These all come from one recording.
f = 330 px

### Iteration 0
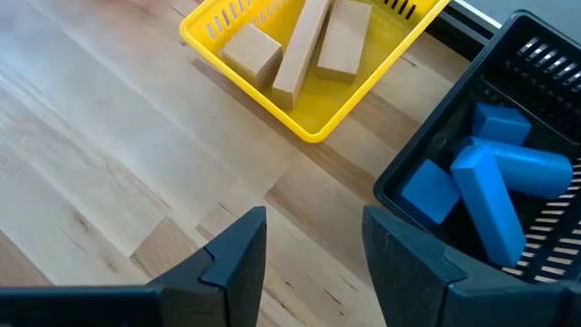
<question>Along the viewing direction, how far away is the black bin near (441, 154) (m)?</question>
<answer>0.236 metres</answer>
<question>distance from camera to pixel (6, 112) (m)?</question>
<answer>0.240 metres</answer>
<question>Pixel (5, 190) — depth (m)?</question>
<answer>0.228 metres</answer>

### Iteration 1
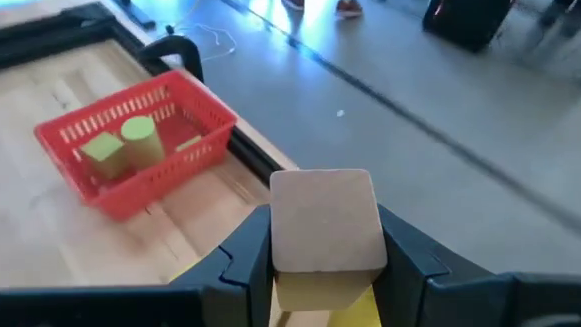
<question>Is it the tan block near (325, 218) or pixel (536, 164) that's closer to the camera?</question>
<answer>the tan block near (325, 218)</answer>
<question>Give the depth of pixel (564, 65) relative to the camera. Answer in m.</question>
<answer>2.246 metres</answer>
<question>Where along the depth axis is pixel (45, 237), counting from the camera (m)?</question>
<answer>0.279 metres</answer>
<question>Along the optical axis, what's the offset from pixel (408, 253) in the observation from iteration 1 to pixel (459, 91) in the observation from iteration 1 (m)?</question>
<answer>1.811 metres</answer>
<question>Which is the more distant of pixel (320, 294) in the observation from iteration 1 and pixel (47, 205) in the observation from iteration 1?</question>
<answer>pixel (47, 205) in the observation from iteration 1</answer>

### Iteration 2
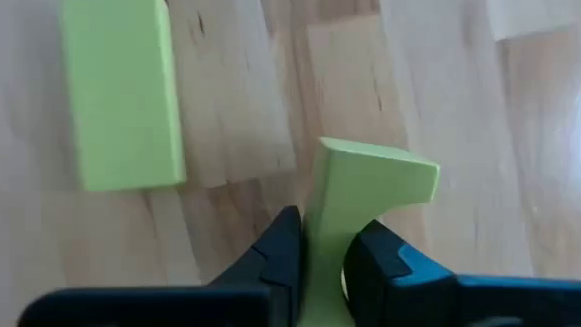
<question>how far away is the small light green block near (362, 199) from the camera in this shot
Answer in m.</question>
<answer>0.082 metres</answer>

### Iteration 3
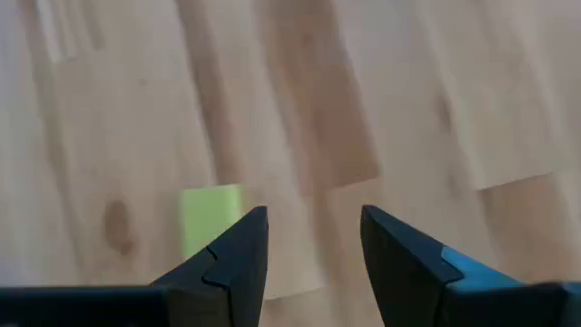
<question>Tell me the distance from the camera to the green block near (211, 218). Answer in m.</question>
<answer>0.165 metres</answer>
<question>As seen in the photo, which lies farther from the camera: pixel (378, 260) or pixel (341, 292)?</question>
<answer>pixel (341, 292)</answer>

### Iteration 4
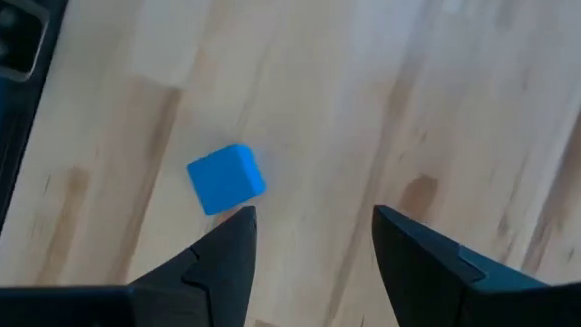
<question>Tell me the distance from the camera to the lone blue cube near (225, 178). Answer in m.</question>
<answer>0.168 metres</answer>
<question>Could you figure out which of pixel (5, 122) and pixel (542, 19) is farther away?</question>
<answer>pixel (5, 122)</answer>
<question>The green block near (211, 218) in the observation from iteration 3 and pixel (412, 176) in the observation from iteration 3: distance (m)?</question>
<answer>0.107 metres</answer>

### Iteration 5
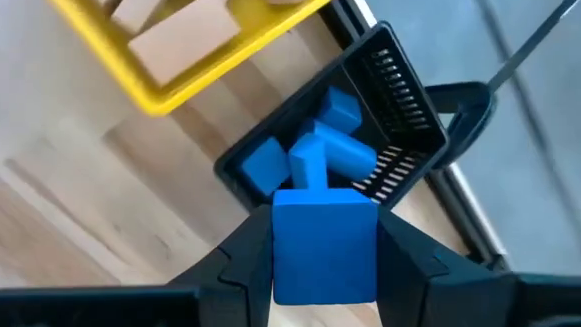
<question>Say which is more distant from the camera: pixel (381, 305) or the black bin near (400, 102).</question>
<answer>the black bin near (400, 102)</answer>
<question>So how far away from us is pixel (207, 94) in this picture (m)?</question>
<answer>0.235 metres</answer>
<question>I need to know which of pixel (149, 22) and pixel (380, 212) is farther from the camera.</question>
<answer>pixel (149, 22)</answer>
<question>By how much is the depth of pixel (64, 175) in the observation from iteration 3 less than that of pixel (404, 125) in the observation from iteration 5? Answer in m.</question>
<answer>0.084 metres</answer>
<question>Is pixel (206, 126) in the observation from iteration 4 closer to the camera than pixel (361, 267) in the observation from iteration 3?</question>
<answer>no</answer>
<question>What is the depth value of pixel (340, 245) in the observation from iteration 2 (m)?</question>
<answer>0.085 metres</answer>
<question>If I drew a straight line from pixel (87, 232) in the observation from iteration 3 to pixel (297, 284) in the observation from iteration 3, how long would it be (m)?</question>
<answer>0.127 metres</answer>
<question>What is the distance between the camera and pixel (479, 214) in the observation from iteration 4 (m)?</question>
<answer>0.185 metres</answer>
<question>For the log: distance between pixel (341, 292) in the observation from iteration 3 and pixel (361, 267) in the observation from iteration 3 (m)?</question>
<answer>0.017 metres</answer>
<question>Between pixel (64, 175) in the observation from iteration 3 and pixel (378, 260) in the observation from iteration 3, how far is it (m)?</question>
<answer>0.191 metres</answer>
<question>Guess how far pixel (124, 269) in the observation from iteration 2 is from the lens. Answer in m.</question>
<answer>0.116 metres</answer>
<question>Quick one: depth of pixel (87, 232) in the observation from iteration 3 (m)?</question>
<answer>0.188 metres</answer>
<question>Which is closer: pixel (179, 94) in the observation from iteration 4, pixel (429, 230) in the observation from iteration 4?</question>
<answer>pixel (429, 230) in the observation from iteration 4</answer>
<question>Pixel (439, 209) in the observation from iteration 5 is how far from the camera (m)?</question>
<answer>0.340 metres</answer>
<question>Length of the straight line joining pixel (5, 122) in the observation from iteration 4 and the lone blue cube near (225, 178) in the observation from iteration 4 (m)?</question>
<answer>0.167 metres</answer>
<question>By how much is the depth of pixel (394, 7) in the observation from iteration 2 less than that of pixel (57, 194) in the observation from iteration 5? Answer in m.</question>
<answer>0.078 metres</answer>
